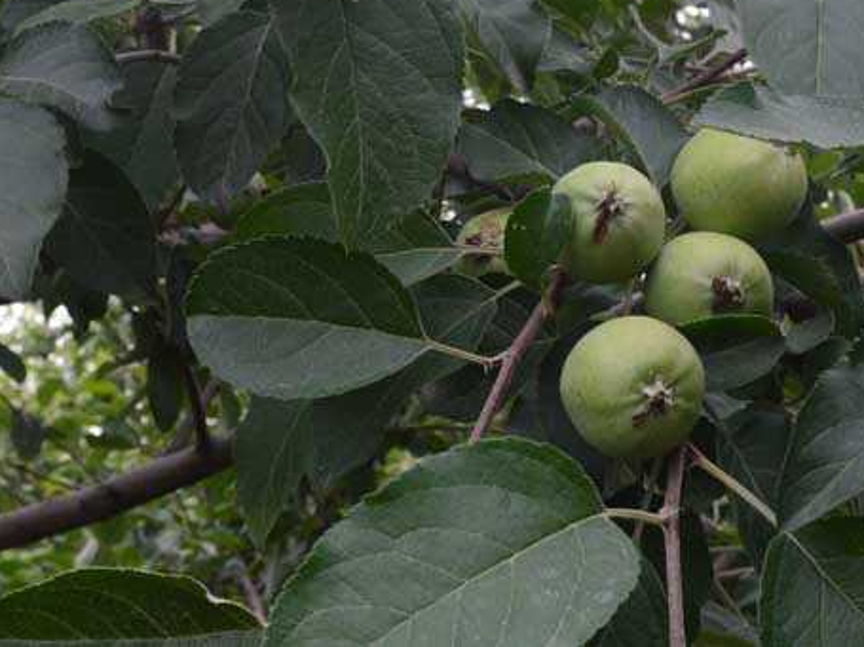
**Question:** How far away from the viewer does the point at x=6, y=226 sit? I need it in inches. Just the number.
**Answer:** 19

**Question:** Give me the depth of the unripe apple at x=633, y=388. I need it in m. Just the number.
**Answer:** 0.47

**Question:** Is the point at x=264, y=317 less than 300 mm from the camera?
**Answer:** no

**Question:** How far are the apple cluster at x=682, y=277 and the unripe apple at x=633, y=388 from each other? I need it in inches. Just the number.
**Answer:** 2

